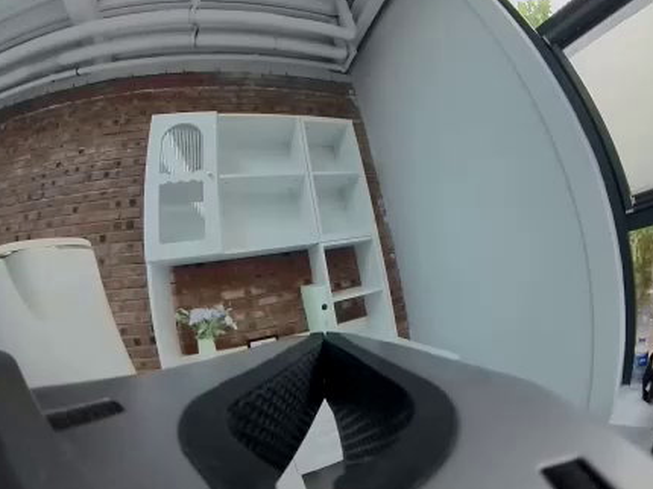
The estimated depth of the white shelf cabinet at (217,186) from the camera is 35 in.
